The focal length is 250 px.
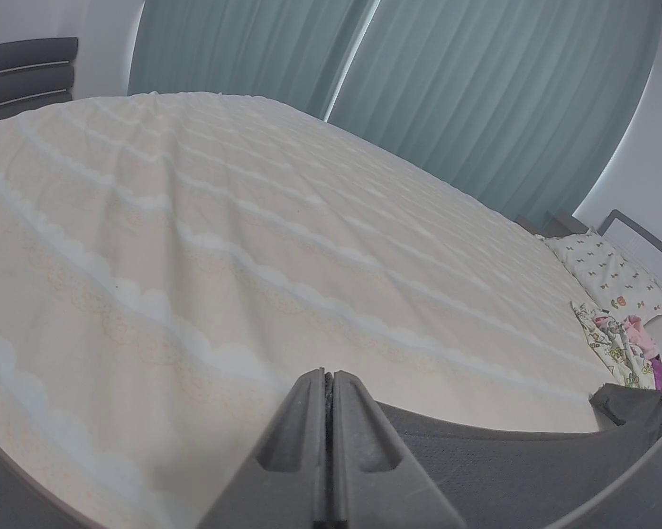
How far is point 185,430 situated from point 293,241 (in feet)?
0.556

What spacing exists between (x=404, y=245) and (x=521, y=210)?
1.656 meters

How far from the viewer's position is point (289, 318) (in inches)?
6.29

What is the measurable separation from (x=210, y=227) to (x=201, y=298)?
0.247ft

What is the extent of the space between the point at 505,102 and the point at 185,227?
164.6 cm

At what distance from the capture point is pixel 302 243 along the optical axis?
229mm

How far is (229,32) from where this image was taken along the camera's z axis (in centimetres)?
102.3

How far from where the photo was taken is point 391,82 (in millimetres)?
1108

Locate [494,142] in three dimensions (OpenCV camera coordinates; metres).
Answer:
(0.969, -0.705, 1.185)

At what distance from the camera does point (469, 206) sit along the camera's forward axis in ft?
2.671

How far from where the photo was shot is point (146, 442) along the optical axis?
7.5cm

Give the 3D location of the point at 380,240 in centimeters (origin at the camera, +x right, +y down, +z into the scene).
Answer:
(6.1, -2.9, 29.8)

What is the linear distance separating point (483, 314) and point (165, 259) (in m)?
0.324

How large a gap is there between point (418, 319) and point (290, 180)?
0.793 ft

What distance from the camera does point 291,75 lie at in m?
1.156

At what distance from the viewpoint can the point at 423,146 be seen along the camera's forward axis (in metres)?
1.284

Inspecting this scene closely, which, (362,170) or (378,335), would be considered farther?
(362,170)

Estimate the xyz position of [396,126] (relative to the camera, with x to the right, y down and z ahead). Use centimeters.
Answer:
(37.3, -77.2, 124.3)

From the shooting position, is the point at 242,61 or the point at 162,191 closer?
the point at 162,191

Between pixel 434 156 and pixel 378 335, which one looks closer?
pixel 378 335

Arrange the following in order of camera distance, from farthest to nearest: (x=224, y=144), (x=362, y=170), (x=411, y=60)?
(x=411, y=60) → (x=362, y=170) → (x=224, y=144)

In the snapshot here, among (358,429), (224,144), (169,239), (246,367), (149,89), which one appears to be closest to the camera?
(358,429)

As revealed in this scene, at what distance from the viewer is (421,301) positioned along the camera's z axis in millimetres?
237
